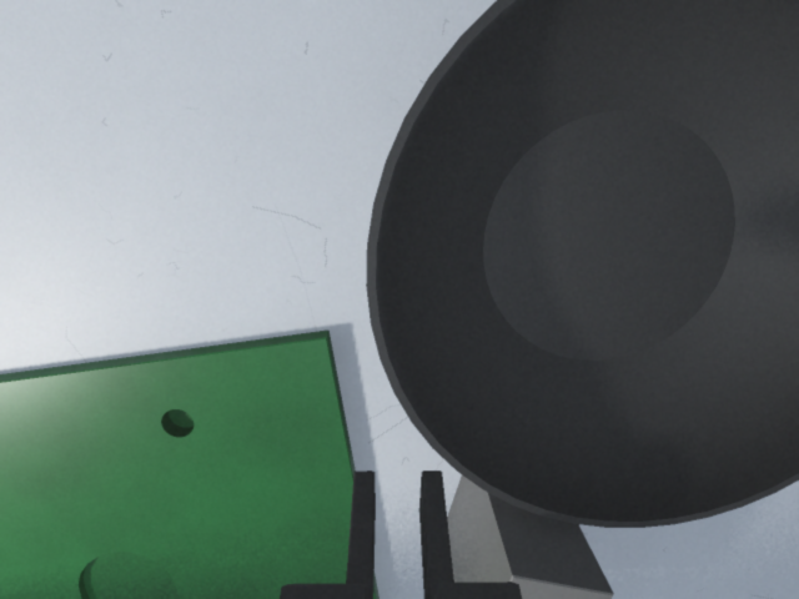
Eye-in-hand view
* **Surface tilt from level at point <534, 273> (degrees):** 0
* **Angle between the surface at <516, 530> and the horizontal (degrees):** 90
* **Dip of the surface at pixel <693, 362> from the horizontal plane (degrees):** 25
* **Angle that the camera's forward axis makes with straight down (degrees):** 18
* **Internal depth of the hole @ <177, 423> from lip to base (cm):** 0.8
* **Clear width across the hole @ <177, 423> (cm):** 1.4
